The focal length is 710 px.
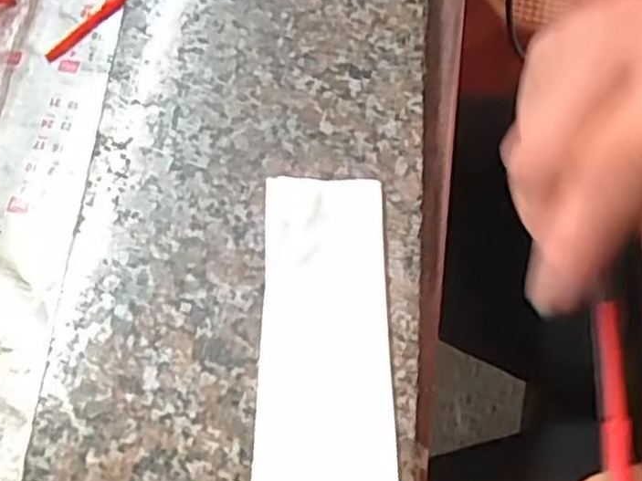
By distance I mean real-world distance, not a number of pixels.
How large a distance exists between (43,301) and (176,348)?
70 millimetres

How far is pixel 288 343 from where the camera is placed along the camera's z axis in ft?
0.833

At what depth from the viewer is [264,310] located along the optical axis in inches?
10.13

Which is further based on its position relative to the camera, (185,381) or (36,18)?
(36,18)

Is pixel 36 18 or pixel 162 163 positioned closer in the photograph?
pixel 162 163

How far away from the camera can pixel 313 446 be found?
9.54 inches

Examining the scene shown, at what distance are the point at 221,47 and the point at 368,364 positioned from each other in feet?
0.485

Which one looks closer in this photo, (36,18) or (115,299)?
(115,299)

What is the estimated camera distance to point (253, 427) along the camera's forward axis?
0.803ft

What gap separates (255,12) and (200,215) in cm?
9.7

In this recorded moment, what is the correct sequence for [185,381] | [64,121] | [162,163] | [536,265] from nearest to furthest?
[536,265], [185,381], [162,163], [64,121]

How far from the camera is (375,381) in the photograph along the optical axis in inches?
9.86

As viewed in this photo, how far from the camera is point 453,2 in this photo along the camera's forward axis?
1.105 ft

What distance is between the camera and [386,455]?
242 mm

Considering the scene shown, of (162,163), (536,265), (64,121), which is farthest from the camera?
(64,121)

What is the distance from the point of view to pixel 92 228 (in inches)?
10.64

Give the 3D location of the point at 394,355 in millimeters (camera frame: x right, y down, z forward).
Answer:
(26, 41, 254)

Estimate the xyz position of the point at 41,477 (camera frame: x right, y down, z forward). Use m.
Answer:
(-0.095, 0.081, 0.239)

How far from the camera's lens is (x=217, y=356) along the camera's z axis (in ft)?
0.832

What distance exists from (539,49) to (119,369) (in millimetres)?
181

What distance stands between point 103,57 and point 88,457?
7.19 inches

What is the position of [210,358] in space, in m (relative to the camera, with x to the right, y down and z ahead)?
(-0.040, 0.042, 0.253)

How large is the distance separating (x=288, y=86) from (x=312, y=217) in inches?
2.47
